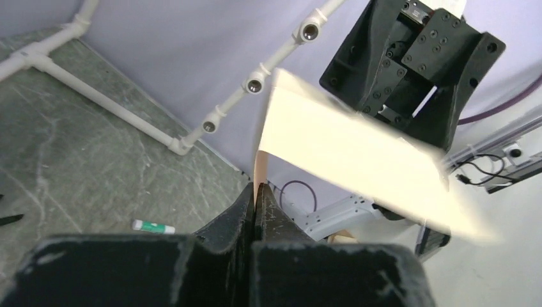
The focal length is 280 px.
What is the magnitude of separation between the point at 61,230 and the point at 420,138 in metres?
0.536

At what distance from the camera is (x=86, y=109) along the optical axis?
611mm

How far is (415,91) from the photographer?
0.823 feet

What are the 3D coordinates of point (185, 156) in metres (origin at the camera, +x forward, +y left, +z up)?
(0.747, 0.229, -0.003)

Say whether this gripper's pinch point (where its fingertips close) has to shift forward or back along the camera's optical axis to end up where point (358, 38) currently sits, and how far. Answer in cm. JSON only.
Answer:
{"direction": "forward", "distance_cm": 7.7}

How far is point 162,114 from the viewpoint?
77.8 cm

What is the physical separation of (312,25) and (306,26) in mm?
11

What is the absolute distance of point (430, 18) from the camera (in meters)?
0.224

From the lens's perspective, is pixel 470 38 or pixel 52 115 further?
pixel 52 115

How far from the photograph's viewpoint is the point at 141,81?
2.620 feet

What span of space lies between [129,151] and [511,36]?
972 mm

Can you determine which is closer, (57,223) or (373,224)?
(57,223)

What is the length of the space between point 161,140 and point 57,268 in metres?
0.715

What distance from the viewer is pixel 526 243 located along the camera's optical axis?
42.37 inches

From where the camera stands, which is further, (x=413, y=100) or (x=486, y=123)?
(x=486, y=123)

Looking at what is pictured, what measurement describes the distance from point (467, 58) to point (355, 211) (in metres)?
0.398

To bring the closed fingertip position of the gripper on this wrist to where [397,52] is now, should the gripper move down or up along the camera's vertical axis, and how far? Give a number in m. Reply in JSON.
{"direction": "up", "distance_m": 0.107}

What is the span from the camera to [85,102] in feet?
2.037

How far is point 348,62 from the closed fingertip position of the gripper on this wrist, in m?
0.143

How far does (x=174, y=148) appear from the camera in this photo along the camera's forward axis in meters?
0.712

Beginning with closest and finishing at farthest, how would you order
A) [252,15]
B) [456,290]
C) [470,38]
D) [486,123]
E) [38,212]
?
[470,38], [38,212], [252,15], [486,123], [456,290]

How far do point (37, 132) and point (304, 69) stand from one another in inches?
23.55

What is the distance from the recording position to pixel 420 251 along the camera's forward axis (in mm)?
758

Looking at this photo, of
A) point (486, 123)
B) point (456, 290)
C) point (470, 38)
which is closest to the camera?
point (470, 38)

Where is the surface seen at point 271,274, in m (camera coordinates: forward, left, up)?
(0.031, 0.000, -0.013)

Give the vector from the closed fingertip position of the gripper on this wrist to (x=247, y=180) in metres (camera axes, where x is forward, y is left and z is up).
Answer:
(0.734, 0.068, -0.062)

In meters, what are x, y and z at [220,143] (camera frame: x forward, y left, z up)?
(0.881, 0.157, 0.037)
